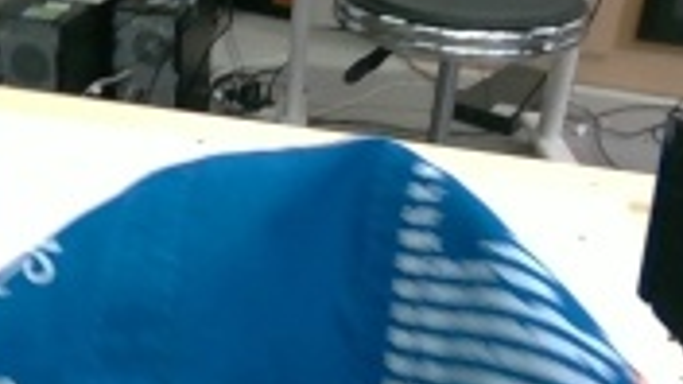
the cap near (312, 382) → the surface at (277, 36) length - 2.583 m
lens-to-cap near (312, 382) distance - 0.140 m
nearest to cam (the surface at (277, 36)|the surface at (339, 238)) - The surface at (339, 238)
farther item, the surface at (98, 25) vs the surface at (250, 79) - The surface at (250, 79)
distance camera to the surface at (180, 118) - 0.471 m
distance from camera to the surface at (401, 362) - 0.141 m
